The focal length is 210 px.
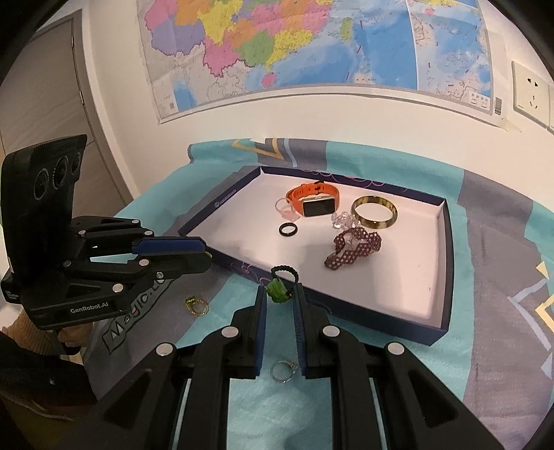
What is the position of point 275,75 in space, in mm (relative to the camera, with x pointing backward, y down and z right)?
(-323, -318, -5)

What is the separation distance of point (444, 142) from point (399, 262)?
0.769 ft

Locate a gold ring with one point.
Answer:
(197, 305)

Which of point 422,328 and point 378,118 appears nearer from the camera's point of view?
point 422,328

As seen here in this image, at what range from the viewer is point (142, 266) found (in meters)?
0.114

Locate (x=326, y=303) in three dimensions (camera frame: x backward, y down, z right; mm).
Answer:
(-161, 51, 39)

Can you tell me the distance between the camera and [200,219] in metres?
0.273

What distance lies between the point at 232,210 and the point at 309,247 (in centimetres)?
13.6

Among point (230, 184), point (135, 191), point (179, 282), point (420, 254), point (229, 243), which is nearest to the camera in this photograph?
point (420, 254)

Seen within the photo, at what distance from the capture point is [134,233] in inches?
5.64

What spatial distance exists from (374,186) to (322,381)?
243 mm

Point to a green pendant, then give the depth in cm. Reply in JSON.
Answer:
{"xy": [277, 291], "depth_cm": 12.3}

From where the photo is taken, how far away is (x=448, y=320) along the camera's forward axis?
0.109 metres

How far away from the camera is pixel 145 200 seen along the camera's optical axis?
427 millimetres

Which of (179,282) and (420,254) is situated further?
(179,282)

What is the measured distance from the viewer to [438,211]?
0.222 meters

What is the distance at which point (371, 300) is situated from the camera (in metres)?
0.173

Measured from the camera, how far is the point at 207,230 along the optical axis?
0.917 feet

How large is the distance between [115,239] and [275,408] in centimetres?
18.0
